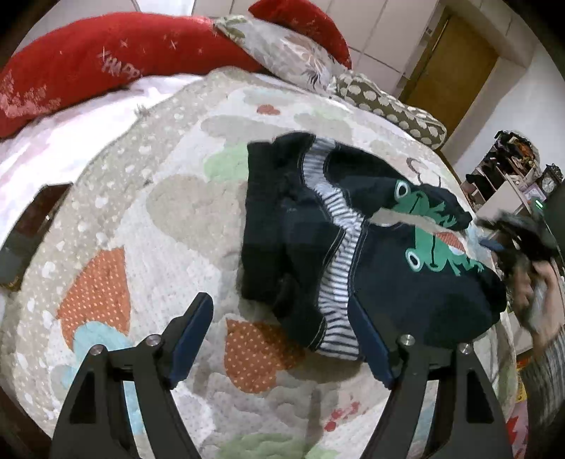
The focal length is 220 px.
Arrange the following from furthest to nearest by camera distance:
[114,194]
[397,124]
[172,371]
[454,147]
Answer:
[454,147] > [397,124] > [114,194] > [172,371]

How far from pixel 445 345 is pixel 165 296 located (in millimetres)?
298

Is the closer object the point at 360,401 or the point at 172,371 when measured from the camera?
the point at 172,371

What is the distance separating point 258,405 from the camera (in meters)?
0.119

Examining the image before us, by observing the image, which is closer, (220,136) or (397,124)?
(220,136)

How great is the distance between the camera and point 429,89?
172.2 centimetres

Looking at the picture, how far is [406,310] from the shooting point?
188 mm

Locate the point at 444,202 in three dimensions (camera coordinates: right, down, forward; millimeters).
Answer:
(277, -59, 289)

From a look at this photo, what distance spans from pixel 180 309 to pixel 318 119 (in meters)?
0.412

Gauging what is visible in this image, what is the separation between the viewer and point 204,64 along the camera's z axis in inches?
16.47

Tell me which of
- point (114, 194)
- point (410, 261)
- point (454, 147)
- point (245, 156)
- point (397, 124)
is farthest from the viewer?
point (454, 147)

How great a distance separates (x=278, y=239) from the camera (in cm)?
16.5

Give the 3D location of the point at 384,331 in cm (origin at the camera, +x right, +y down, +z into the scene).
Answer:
(4.2, 3.9, 7.6)

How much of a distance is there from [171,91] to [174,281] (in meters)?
0.433

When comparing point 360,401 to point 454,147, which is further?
point 454,147

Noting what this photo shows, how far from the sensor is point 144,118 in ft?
0.831

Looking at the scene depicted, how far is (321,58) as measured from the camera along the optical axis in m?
0.556

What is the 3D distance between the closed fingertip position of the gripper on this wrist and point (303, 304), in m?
0.022

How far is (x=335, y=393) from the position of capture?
0.136 metres

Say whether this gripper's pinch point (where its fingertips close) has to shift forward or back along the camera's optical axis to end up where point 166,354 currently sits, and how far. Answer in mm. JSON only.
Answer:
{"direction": "back", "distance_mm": 67}

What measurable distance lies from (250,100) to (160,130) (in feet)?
0.683

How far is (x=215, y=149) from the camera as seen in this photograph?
0.262 m

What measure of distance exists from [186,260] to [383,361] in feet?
0.521

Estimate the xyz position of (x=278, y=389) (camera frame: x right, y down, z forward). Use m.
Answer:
(-0.002, 0.110, 0.129)

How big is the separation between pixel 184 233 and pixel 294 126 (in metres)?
0.281

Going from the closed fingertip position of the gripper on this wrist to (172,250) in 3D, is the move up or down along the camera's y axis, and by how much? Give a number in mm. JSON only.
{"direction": "up", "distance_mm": 24}

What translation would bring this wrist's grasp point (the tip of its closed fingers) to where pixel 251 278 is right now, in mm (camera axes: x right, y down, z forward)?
(-21, -5, 24)
